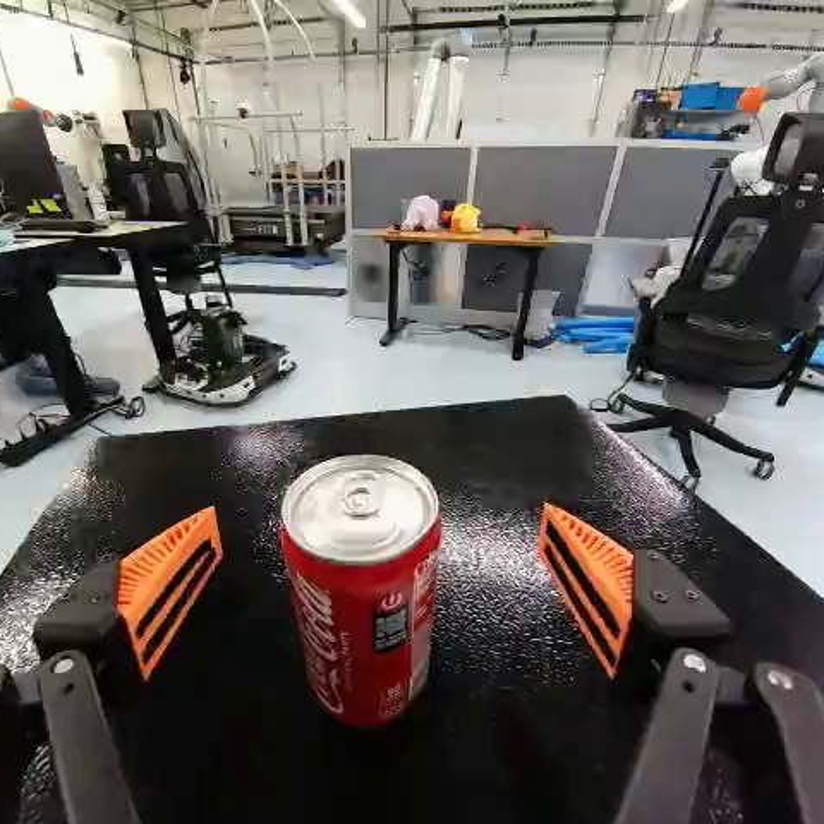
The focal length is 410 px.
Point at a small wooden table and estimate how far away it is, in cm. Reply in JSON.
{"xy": [471, 236], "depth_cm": 231.3}
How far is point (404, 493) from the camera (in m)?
0.151
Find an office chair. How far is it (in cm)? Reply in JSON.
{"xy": [737, 282], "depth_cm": 131.7}
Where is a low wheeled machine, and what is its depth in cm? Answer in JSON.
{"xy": [218, 356], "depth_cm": 210.6}
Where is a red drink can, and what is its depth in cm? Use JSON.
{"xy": [364, 591], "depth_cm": 12.9}
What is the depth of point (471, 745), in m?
0.171
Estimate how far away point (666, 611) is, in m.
0.117
